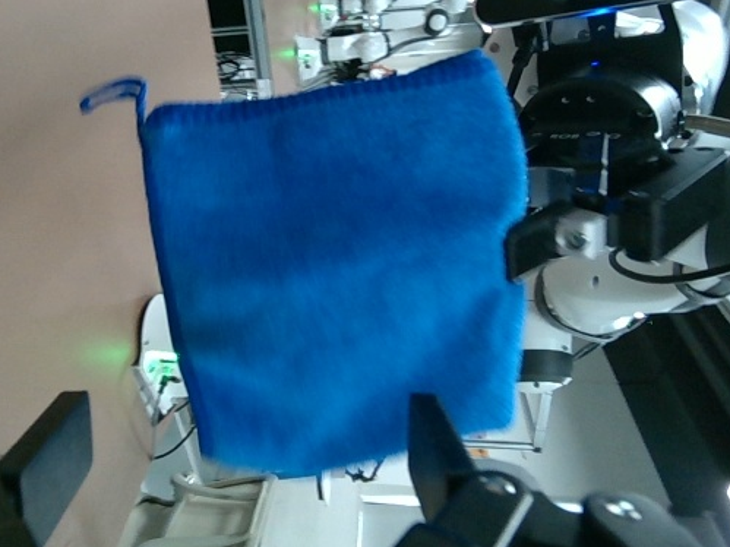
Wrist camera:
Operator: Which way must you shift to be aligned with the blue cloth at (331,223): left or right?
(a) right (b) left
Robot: (a) right
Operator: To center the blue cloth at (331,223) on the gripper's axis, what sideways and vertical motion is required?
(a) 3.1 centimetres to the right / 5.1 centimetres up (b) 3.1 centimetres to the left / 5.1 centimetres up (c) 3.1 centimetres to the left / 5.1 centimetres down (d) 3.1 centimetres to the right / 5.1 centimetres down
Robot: (a) 3.1 centimetres to the right / 5.1 centimetres up
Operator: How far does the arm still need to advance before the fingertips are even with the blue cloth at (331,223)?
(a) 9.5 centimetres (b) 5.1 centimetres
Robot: (a) 9.5 centimetres
